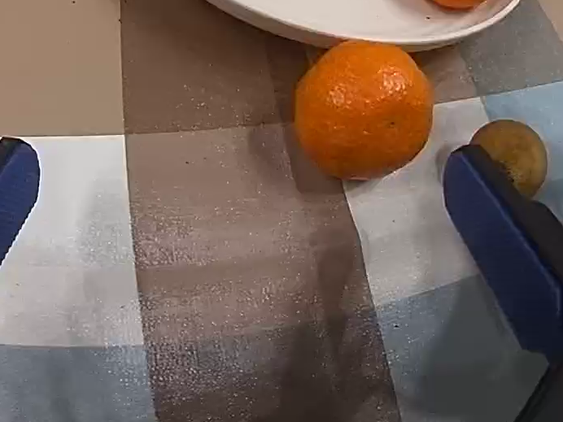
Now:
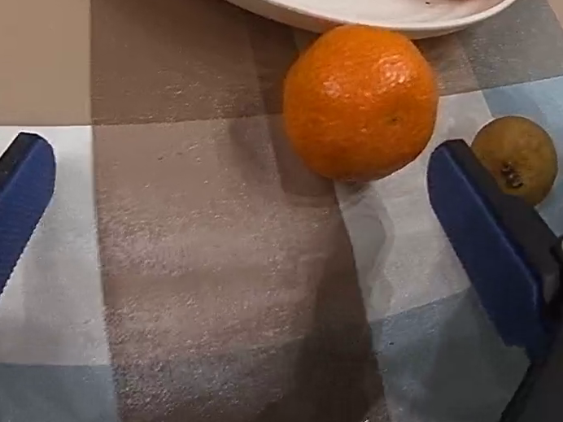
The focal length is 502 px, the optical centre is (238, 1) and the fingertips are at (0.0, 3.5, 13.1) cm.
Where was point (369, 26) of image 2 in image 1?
[371, 41]
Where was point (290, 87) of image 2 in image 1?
[300, 97]
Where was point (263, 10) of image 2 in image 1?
[276, 30]
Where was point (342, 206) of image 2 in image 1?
[350, 202]
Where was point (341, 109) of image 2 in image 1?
[345, 114]
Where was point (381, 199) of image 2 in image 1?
[386, 196]
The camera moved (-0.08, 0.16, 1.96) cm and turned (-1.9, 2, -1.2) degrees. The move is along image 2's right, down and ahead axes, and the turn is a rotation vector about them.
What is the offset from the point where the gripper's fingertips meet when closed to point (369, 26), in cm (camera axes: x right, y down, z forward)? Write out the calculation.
Same point in image 1: (371, 41)
Lens distortion: small
Without the rotation = (371, 41) rotated by (1.9, -2, 1.2) degrees = (351, 27)
Parallax in x = 351 - 369 = -18 px
Pixels from centre = 351 - 238 = 113 px
Depth = (focal length * move right - pixels from centre * move ahead) / parallax = (502 * (-0.08) - 113 * 1.96) / (-18) = (-40.16 - 221.48) / (-18) = -261.64 / (-18) = 14.5 cm
Right of the camera = (x - centre x) * depth / focal length = (369 - 238) * 14.5 / 502 = 3.8 cm
Down from the camera = (y - centre y) * depth / focal length = (26 - 1) * 14.5 / 502 = 0.7 cm
Offset = (right, down, depth) - fingertips = (3.8, 0.7, 14.5) - (0.0, 3.5, 13.1) = (3.8, -2.8, 1.4) cm
Between the fingers? no
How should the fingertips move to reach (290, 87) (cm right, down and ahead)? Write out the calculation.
Same point in image 1: (300, 97)
Lens distortion: too large to triangulate
Estimated depth ~ 13.8 cm
Right of the camera = (x - centre x) * depth / focal length = (290 - 238) * 13.8 / 502 = 1.4 cm
Down from the camera = (y - centre y) * depth / focal length = (87 - 1) * 13.8 / 502 = 2.4 cm
Offset = (right, down, depth) - fingertips = (1.4, 2.4, 13.8) - (0.0, 3.5, 13.1) = (1.4, -1.1, 0.7) cm
Between the fingers? maybe
